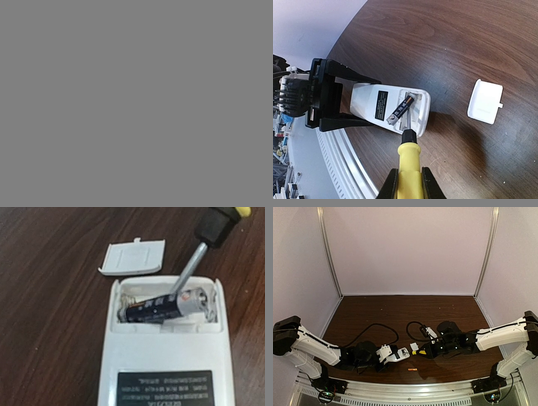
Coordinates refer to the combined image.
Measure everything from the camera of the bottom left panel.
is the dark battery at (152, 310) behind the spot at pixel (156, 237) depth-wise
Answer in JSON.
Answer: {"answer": false}
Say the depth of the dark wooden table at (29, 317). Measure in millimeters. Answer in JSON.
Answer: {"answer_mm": 206}
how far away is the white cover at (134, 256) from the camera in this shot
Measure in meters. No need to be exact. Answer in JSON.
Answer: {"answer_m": 0.20}
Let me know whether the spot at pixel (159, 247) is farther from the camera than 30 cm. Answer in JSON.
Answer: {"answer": false}
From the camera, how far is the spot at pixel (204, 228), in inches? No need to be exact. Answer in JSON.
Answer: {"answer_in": 4}
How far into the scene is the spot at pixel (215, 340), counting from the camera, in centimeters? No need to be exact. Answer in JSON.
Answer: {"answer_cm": 10}
